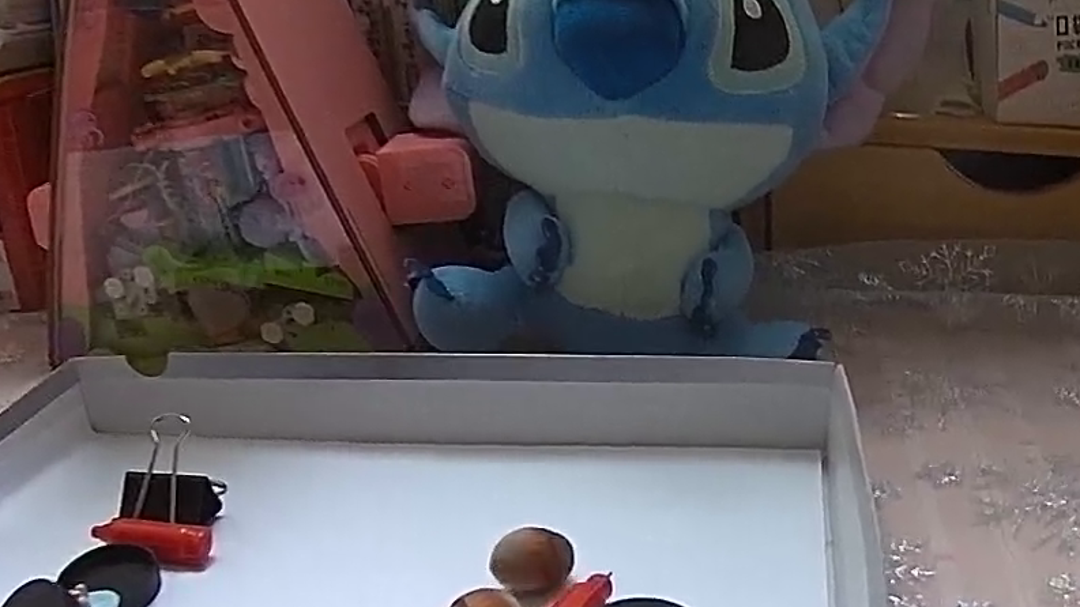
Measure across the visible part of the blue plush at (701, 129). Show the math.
True size ≈ 18.3 cm
Endpoints: (427, 124), (866, 132)
Size in pixels = sqrt((866 - 427)^2 + (132 - 124)^2) = 439 px
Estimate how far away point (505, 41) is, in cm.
35.1
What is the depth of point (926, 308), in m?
0.421
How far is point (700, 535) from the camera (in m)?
0.299
